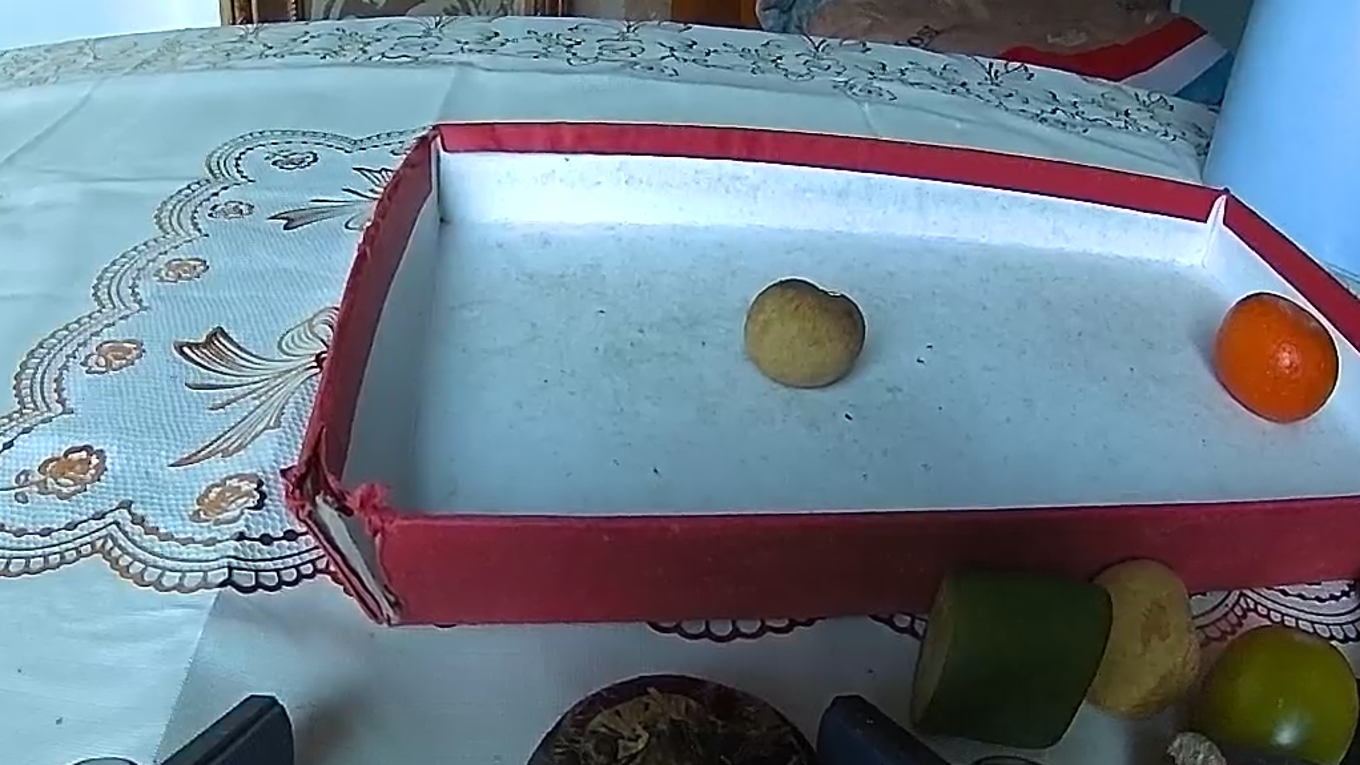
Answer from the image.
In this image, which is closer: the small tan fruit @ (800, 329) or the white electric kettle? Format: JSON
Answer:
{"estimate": "small tan fruit"}
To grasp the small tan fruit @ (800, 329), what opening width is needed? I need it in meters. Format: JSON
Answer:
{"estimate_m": 0.030}
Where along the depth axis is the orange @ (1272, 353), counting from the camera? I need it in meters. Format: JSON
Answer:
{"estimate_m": 0.240}
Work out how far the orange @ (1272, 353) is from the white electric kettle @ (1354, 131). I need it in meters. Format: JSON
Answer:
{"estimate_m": 0.236}
